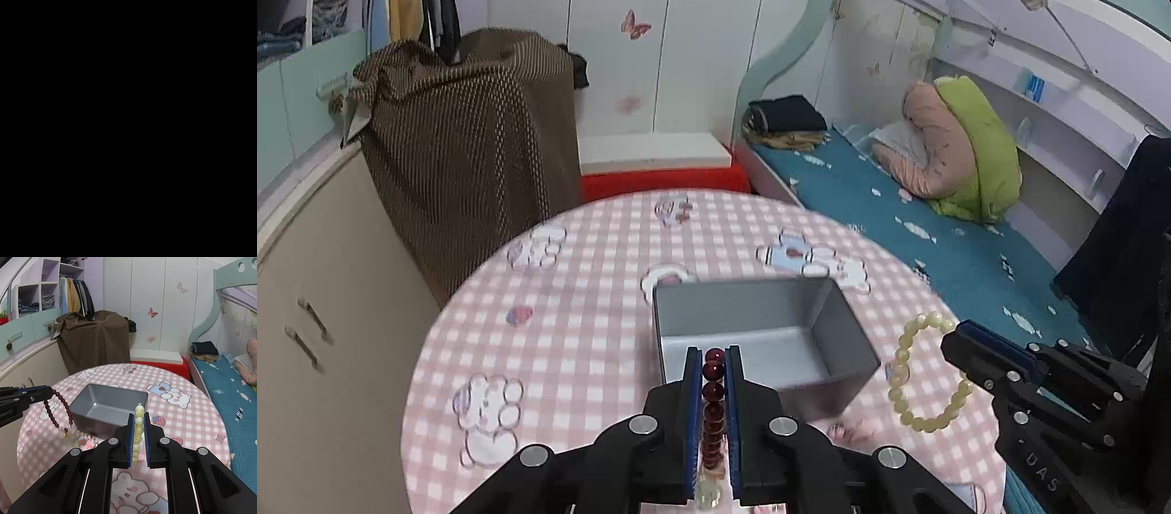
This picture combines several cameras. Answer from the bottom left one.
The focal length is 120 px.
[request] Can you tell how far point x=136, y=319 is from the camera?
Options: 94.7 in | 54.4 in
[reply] 54.4 in
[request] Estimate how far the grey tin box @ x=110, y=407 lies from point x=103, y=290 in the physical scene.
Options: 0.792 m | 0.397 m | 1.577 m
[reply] 1.577 m
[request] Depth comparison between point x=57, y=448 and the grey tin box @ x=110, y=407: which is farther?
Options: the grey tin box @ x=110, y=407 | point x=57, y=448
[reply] the grey tin box @ x=110, y=407
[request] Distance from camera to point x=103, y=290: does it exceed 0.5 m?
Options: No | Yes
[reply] Yes
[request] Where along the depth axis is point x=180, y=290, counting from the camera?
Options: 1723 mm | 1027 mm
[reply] 1027 mm
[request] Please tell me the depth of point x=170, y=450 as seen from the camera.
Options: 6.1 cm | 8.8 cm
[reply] 6.1 cm
